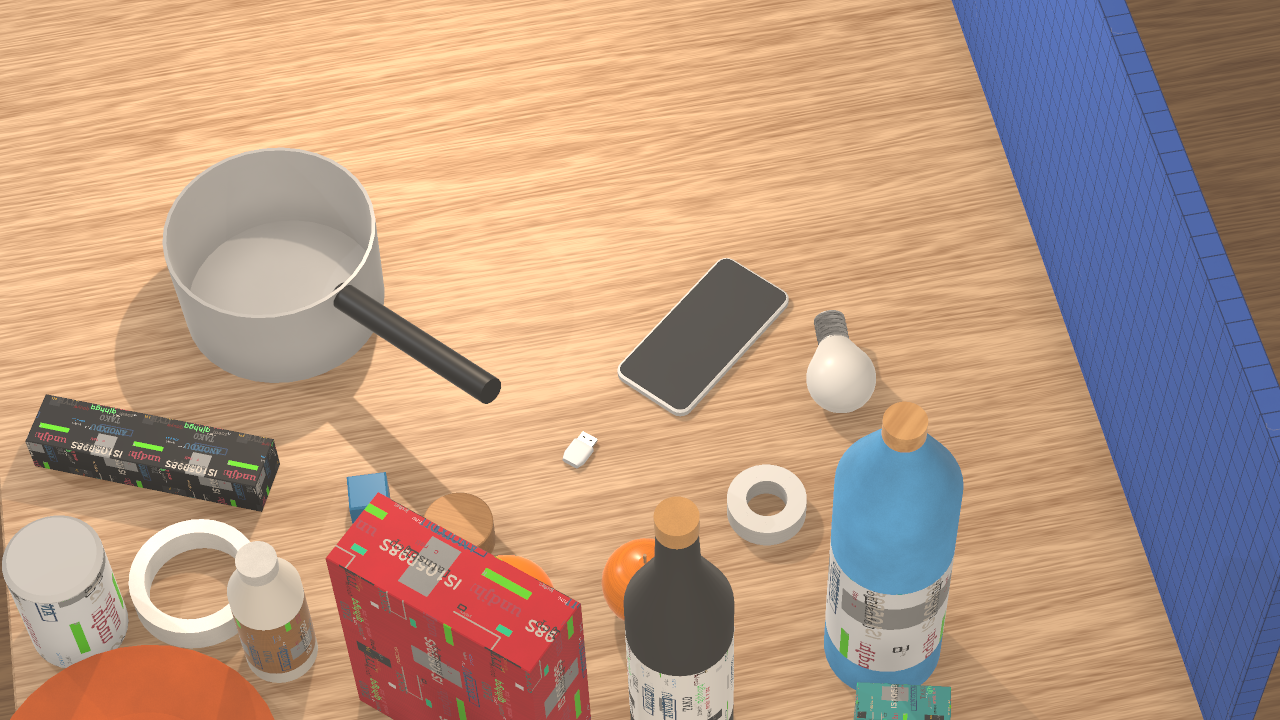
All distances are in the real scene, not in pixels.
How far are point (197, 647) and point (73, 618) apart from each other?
0.110 m

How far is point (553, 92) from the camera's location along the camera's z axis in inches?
92.42

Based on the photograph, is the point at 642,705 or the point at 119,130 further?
the point at 119,130

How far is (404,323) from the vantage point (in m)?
2.083

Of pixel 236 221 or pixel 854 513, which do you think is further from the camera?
pixel 236 221

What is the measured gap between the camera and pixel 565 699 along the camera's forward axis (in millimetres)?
1886

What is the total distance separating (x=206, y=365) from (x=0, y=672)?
1.054 m

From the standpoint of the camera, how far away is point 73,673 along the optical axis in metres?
2.014

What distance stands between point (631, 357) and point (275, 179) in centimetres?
33.2

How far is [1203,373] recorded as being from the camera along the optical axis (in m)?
1.842

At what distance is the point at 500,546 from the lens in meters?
2.092

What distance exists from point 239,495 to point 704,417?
37.2 cm

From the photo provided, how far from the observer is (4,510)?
2122mm

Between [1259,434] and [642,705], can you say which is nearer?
[1259,434]

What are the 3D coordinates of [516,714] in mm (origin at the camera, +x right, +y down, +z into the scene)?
(-85, 244, 1860)

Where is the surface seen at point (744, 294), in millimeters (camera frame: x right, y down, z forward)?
(86, -54, 2211)

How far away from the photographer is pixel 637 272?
2236 mm
